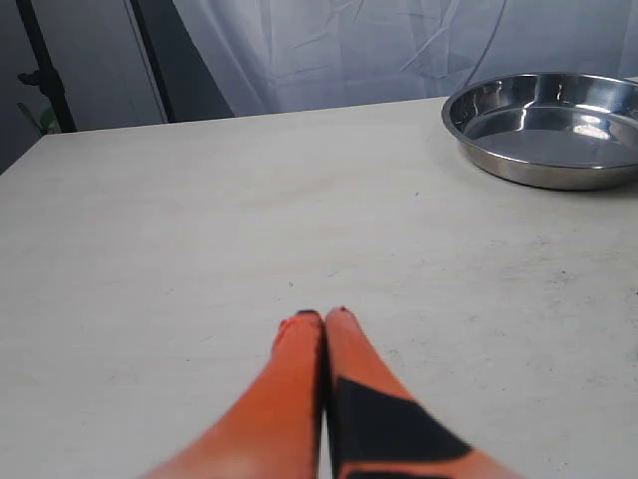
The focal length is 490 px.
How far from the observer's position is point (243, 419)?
0.239 feet

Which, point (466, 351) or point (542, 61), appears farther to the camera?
point (542, 61)

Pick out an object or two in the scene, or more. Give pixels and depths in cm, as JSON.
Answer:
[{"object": "shiny pan", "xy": [553, 127], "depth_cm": 59.9}]

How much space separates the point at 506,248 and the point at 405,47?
1.522 feet

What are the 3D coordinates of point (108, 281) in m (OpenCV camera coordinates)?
(-0.180, 0.056, 0.427)

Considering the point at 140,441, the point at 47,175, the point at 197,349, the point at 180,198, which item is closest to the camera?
the point at 140,441

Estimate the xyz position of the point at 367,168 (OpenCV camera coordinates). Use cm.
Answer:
(5.7, -5.6, 55.5)

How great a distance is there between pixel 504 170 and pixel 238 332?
0.995ft

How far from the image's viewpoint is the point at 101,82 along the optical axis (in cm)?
100.3

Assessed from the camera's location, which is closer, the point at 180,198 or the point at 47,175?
the point at 180,198

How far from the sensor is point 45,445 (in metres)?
0.301

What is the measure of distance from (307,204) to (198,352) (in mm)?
202

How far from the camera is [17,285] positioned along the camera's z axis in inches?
17.06

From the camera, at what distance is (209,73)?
2.791 ft

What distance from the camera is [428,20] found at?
75.2cm

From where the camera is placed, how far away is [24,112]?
1040mm

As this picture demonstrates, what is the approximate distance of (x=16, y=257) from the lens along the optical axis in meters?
0.468

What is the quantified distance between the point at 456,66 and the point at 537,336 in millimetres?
562
